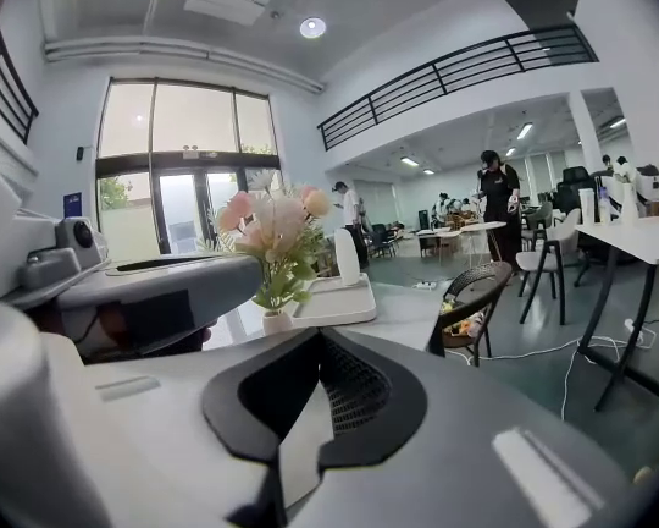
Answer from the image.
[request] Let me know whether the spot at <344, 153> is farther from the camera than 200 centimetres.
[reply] Yes
